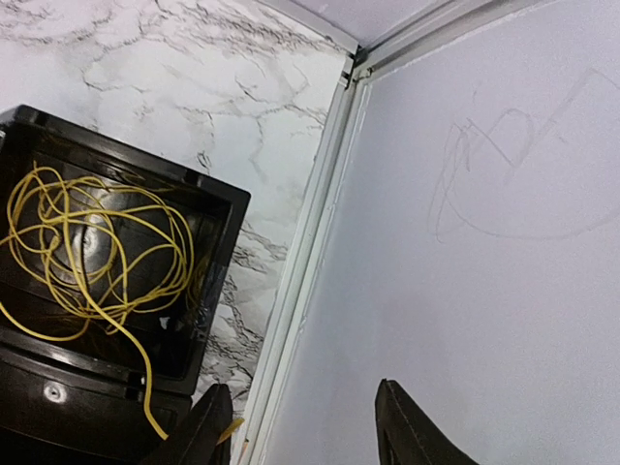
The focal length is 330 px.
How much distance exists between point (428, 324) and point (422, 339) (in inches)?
0.43

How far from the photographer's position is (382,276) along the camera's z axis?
0.257 m

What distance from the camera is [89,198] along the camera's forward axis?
20.1 cm

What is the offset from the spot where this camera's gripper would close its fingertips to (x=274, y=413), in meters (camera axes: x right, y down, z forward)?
(-0.029, 0.133, 0.209)

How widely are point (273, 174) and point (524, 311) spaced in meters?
0.209

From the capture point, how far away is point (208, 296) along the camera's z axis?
16.9cm

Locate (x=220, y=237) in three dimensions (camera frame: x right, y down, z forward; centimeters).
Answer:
(-4.3, 0.4, 17.4)

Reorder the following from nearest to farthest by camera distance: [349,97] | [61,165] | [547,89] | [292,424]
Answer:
[547,89], [61,165], [292,424], [349,97]

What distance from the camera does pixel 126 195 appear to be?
213 mm

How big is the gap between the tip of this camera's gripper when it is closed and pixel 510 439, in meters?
0.124

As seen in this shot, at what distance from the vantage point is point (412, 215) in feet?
0.817

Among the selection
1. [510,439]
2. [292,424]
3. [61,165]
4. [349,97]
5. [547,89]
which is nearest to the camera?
[510,439]

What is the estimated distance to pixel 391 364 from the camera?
0.710ft

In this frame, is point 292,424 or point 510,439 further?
point 292,424

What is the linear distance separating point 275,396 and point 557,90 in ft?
1.142

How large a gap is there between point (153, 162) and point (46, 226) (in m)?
0.110

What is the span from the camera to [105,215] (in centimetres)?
20.6

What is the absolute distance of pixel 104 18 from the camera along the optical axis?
20.2cm

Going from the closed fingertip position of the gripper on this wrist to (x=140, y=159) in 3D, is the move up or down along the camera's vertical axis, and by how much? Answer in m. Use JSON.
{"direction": "up", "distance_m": 0.088}

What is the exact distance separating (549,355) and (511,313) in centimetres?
3.4

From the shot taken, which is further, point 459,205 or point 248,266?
point 248,266

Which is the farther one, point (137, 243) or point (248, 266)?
point (248, 266)

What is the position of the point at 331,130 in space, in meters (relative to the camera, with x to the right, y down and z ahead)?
(0.029, -0.096, 0.312)

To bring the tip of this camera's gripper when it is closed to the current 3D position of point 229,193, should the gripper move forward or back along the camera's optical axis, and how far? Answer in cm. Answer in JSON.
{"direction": "forward", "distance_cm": 8.2}

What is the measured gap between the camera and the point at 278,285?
273mm

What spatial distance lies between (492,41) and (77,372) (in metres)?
0.363

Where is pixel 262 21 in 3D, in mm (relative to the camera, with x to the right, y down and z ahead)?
(-37, -193, 268)
